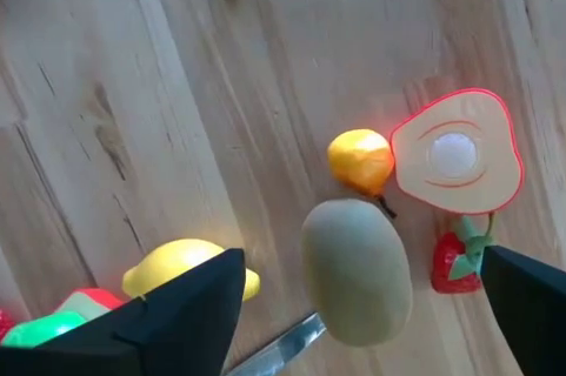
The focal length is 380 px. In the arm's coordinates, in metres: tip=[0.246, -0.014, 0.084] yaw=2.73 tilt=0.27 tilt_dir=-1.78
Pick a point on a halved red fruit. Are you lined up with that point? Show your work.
Halved red fruit: at (460, 154)
Where the gripper would land: (366, 226)
Offset right in the image ≈ 0.043 m
Offset up in the image ≈ 0.031 m
Image right, in the arm's axes = (cos(yaw), sin(yaw)) = (cos(2.73), sin(2.73)) = (-0.916, 0.400)
Image up, in the arm's axes = (-sin(yaw), cos(yaw)) = (-0.400, -0.916)
Move = offset right · image right + offset up · image up = 0.043 · (-0.916, 0.400) + 0.031 · (-0.400, -0.916) = (-0.052, -0.011) m
Goal = tip + move = (0.246, -0.014) + (-0.052, -0.011) = (0.194, -0.025) m
Distance to move = √((-0.052)² + (-0.011)²) = 0.053 m
Lined up (within 0.02 m)? 0.053 ≥ 0.02, so no
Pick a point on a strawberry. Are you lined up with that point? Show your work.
Strawberry: at (454, 266)
Where the gripper would land: (366, 226)
Offset right in the image ≈ 0.042 m
Offset up in the image ≈ -0.021 m
Image right, in the arm's axes = (cos(yaw), sin(yaw)) = (cos(2.73), sin(2.73)) = (-0.916, 0.400)
Image up, in the arm's axes = (-sin(yaw), cos(yaw)) = (-0.400, -0.916)
Move = offset right · image right + offset up · image up = 0.042 · (-0.916, 0.400) + (-0.021) · (-0.400, -0.916) = (-0.030, 0.036) m
Goal = tip + move = (0.246, -0.014) + (-0.030, 0.036) = (0.216, 0.022) m
Distance to move = √((-0.030)² + 0.036²) = 0.047 m
Lined up (within 0.02 m)? 0.047 ≥ 0.02, so no
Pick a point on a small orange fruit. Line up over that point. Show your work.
Small orange fruit: at (359, 158)
Where the gripper would land: (366, 226)
Offset right in the image ≈ -0.003 m
Offset up in the image ≈ 0.029 m
Image right, in the arm's axes = (cos(yaw), sin(yaw)) = (cos(2.73), sin(2.73)) = (-0.916, 0.400)
Image up, in the arm's axes = (-sin(yaw), cos(yaw)) = (-0.400, -0.916)
Move = offset right · image right + offset up · image up = -0.003 · (-0.916, 0.400) + 0.029 · (-0.400, -0.916) = (-0.009, -0.028) m
Goal = tip + move = (0.246, -0.014) + (-0.009, -0.028) = (0.237, -0.042) m
Distance to move = √((-0.009)² + (-0.028)²) = 0.029 m
Already lined up (within 0.02 m)? 0.029 ≥ 0.02, so no
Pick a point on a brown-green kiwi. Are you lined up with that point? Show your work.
Brown-green kiwi: at (358, 276)
Where the gripper would land: (366, 226)
Offset right in the image ≈ -0.003 m
Offset up in the image ≈ -0.021 m
Image right, in the arm's axes = (cos(yaw), sin(yaw)) = (cos(2.73), sin(2.73)) = (-0.916, 0.400)
Image up, in the arm's axes = (-sin(yaw), cos(yaw)) = (-0.400, -0.916)
Move = offset right · image right + offset up · image up = -0.003 · (-0.916, 0.400) + (-0.021) · (-0.400, -0.916) = (0.011, 0.018) m
Goal = tip + move = (0.246, -0.014) + (0.011, 0.018) = (0.257, 0.004) m
Distance to move = √(0.011² + 0.018²) = 0.021 m
Lined up (within 0.02 m)? 0.021 ≥ 0.02, so no
